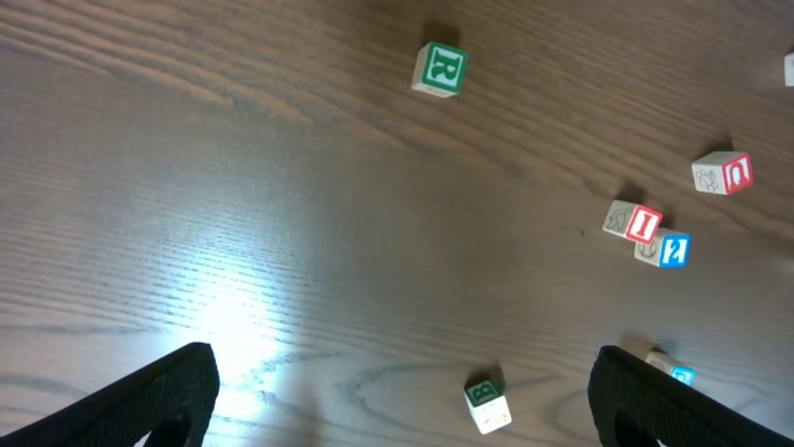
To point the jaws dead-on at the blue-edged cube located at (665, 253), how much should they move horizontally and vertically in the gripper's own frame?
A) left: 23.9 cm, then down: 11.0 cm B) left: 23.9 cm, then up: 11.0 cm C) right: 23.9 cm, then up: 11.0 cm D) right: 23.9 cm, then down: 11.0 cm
D)

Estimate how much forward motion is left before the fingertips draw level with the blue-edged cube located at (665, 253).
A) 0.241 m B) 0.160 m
A)

